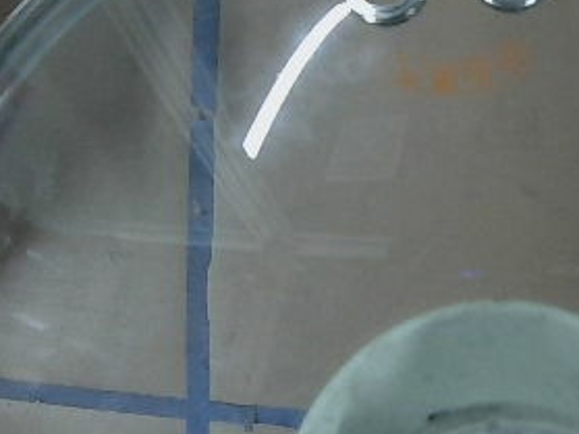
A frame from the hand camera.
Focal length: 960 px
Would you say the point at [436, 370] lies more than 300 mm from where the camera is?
No.

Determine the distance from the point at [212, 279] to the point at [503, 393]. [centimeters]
23.0

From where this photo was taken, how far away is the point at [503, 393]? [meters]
0.150

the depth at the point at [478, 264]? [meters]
0.367

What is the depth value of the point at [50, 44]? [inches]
7.8

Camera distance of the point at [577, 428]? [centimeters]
13.5

